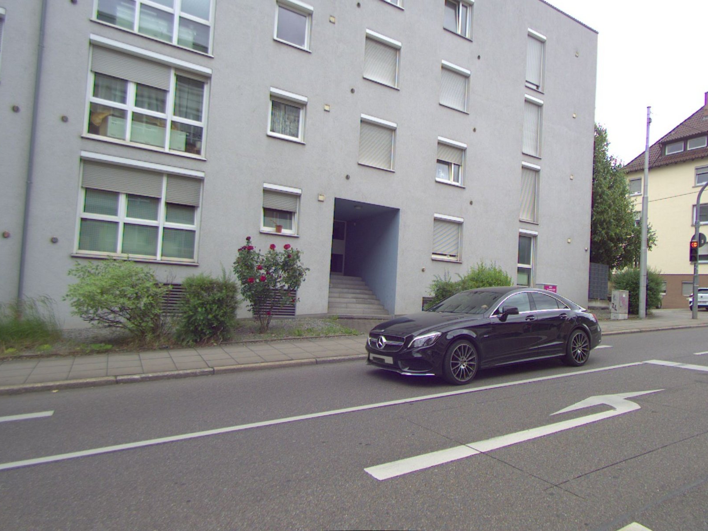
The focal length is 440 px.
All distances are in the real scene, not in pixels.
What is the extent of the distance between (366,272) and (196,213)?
679cm

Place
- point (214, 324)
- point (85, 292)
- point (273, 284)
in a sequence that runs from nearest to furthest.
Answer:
point (85, 292) → point (214, 324) → point (273, 284)

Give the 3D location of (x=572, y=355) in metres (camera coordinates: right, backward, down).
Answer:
(4.37, -8.48, 1.72)

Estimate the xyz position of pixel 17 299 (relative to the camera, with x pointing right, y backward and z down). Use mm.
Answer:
(-6482, -8704, 632)

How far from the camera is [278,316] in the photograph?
41.6 ft

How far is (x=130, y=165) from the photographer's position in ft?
37.0

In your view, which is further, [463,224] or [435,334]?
[463,224]

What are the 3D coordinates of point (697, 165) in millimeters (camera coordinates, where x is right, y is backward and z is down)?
(26902, -33005, -7513)

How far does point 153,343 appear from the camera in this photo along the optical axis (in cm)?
892

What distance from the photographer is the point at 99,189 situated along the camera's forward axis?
435 inches

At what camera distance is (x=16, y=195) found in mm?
10121

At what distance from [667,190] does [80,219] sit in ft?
133

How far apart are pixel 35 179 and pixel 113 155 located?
1.66m

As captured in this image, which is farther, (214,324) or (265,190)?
(265,190)

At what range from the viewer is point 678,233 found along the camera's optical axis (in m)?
33.7

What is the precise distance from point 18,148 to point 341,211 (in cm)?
978

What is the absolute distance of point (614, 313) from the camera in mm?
16243

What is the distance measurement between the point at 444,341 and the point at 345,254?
1174cm

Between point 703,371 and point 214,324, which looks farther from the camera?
point 214,324

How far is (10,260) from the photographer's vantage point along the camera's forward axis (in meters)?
10.0

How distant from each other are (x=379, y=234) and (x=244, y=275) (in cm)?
641

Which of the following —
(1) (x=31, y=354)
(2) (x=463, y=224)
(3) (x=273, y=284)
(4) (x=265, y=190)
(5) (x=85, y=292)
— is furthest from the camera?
(2) (x=463, y=224)

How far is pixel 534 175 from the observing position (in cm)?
1848
